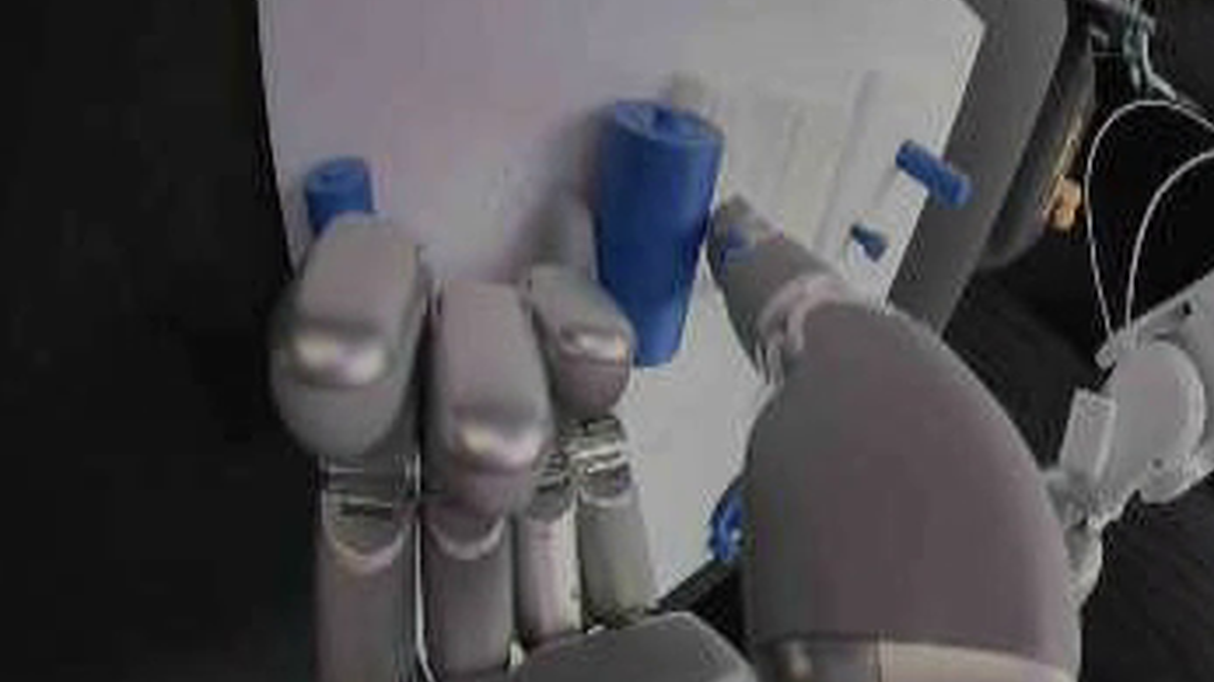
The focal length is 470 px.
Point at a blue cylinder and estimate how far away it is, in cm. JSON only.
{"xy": [655, 173], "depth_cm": 11.1}
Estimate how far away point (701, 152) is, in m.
0.111
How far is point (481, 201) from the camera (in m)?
0.114
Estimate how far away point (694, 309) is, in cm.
19.1
